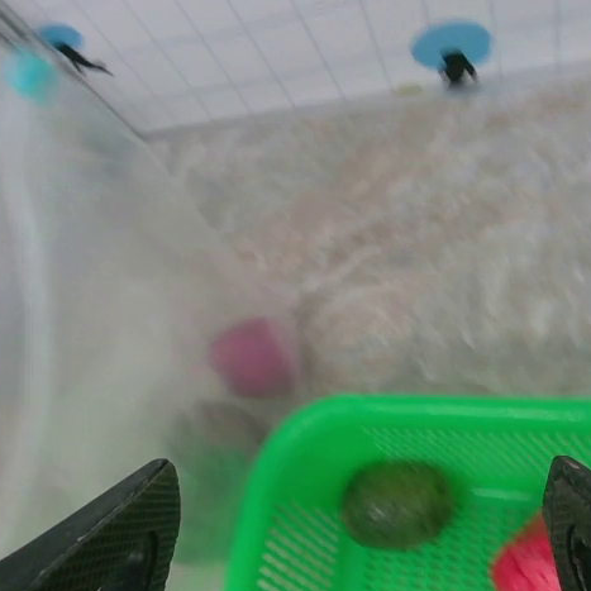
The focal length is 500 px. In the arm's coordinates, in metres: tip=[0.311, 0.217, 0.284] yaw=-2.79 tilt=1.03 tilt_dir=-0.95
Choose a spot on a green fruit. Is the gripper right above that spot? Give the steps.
Green fruit: at (398, 503)
Spot straight below the gripper: (518, 552)
Offset right in the image ≈ -0.070 m
Offset up in the image ≈ 0.030 m
Image right, in the arm's axes = (cos(yaw), sin(yaw)) = (cos(-2.79), sin(-2.79)) = (-0.939, -0.344)
Image up, in the arm's axes = (-sin(yaw), cos(yaw)) = (0.344, -0.939)
Move = offset right · image right + offset up · image up = -0.070 · (-0.939, -0.344) + 0.030 · (0.344, -0.939) = (0.076, -0.004) m
Target = tip + move = (0.311, 0.217) + (0.076, -0.004) = (0.387, 0.213) m
Length of the move = √(0.076² + (-0.004)²) = 0.076 m
Lined up (within 0.02 m)? 0.076 ≥ 0.02, so no
